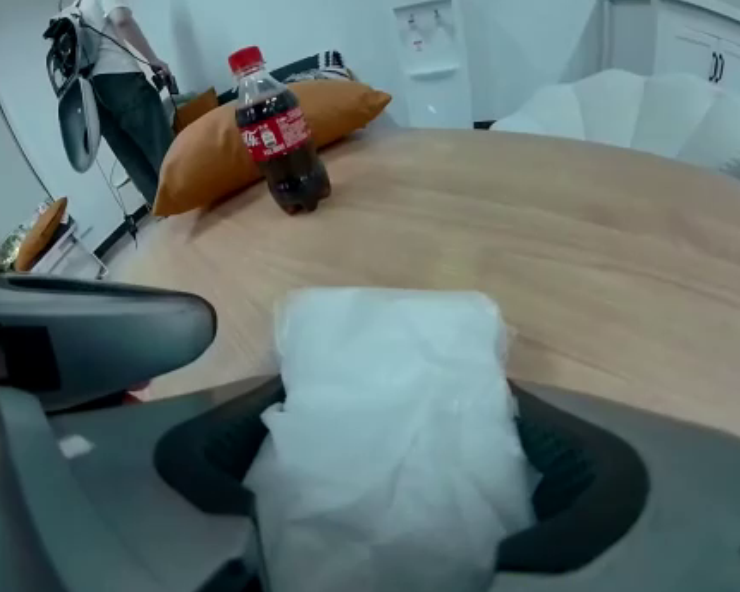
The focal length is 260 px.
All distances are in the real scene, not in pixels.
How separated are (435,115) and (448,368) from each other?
122.8 cm

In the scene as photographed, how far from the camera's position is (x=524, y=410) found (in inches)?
2.72

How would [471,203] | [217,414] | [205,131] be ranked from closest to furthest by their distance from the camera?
1. [217,414]
2. [471,203]
3. [205,131]

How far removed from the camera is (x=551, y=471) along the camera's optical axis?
5.8 centimetres

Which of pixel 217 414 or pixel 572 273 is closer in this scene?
pixel 217 414

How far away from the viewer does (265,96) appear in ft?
0.544

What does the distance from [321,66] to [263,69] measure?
55.58 inches

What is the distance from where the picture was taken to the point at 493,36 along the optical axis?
2.560ft

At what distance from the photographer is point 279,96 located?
0.555 feet

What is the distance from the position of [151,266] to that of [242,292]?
0.682 feet

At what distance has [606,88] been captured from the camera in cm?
45.9

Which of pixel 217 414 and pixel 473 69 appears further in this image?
pixel 473 69

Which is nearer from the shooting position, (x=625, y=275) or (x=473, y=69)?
(x=625, y=275)

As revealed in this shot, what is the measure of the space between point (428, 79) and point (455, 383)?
47.98 inches

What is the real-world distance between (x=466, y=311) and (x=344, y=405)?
4.9 cm

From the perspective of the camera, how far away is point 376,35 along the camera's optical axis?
92.5cm

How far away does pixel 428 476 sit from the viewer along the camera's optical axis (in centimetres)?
6.4

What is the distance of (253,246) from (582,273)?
27.0 cm

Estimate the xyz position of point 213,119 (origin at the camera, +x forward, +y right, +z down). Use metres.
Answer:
(0.269, -0.214, -0.224)

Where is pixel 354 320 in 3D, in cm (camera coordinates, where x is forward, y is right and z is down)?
(9.1, -0.5, 0.8)

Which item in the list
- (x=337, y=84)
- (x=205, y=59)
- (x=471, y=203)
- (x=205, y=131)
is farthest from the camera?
(x=205, y=59)

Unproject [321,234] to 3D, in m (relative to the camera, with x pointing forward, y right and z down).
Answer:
(0.221, -0.043, -0.053)

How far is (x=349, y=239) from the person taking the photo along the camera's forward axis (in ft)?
0.675
